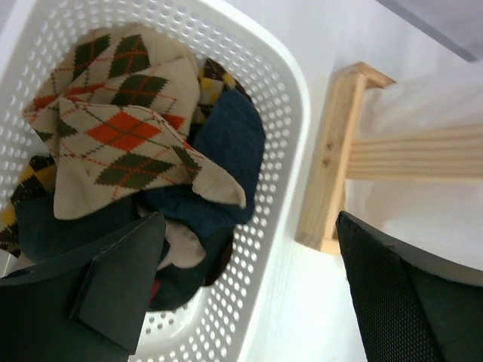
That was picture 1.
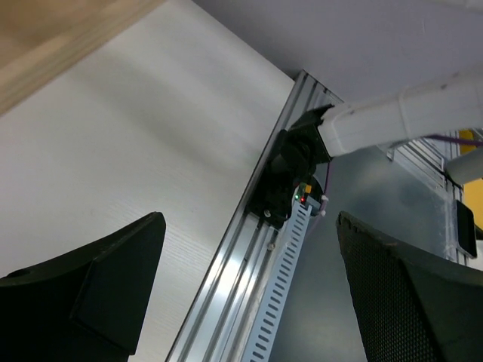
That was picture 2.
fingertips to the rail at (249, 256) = 31.2 cm
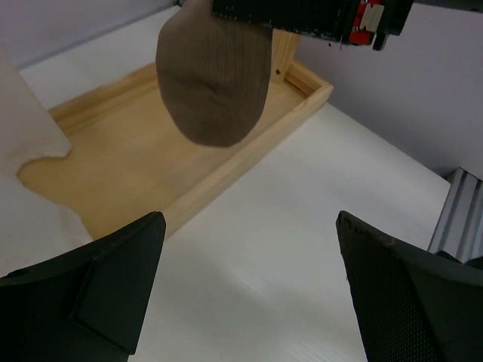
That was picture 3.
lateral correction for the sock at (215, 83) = left: 2.1 cm
